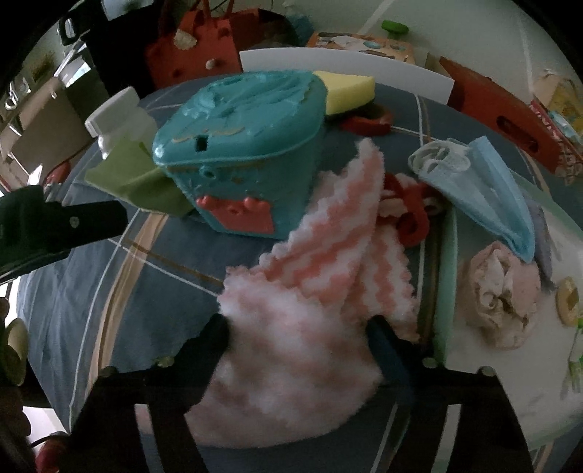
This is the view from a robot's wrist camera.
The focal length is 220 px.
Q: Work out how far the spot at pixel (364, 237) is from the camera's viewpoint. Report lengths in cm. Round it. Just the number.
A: 11
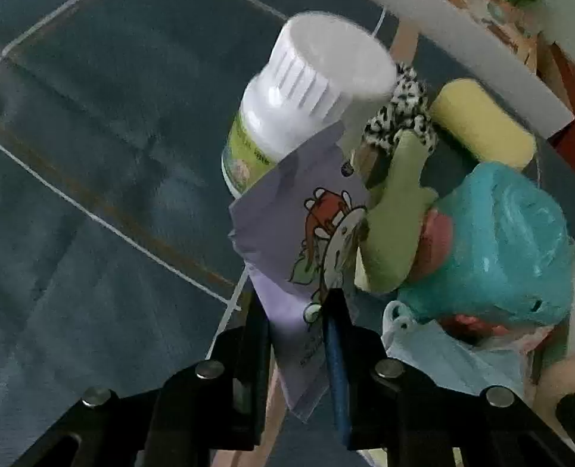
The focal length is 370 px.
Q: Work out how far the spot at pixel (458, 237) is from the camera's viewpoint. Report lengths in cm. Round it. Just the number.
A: 17
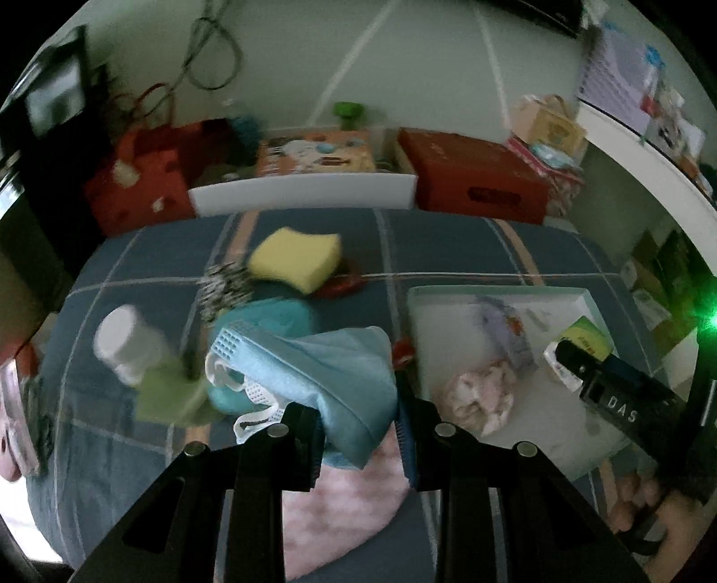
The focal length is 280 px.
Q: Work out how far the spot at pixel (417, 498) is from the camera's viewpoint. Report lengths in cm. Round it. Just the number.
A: 19
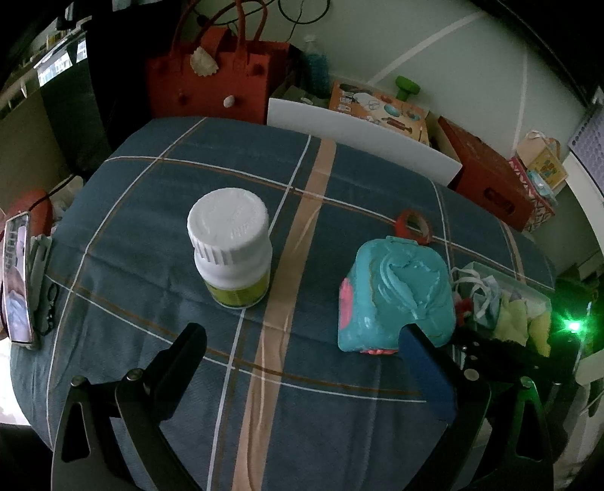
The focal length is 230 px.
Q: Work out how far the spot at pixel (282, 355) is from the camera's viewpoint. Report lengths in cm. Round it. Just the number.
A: 19
